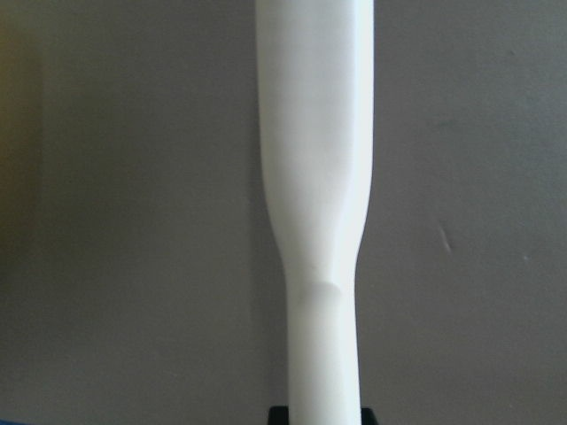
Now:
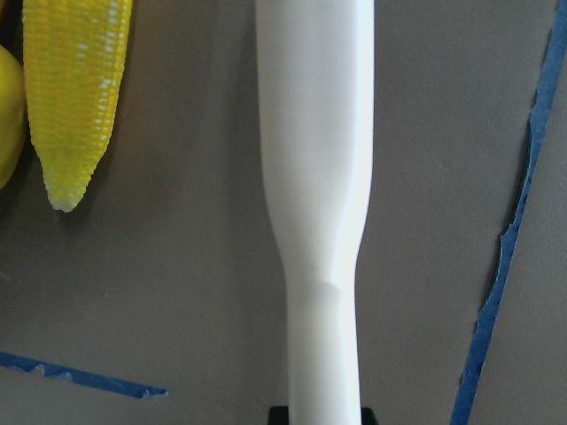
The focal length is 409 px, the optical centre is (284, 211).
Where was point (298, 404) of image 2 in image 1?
moved
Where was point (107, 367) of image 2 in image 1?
out of view
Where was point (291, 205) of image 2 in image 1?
moved
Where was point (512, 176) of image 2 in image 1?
hidden
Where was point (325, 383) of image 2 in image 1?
moved
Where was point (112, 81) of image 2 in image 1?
out of view
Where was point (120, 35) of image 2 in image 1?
out of view
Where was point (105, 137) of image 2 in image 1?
out of view
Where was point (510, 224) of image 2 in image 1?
hidden
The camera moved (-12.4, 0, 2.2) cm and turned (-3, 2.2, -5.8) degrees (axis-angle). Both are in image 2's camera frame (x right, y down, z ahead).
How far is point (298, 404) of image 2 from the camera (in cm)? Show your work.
Match in image 1: it moved, so can't triangulate
Estimated depth ≈ 11.9 cm
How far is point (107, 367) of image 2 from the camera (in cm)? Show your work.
Match in image 1: out of view, so can't triangulate
Estimated depth ≈ 26.8 cm
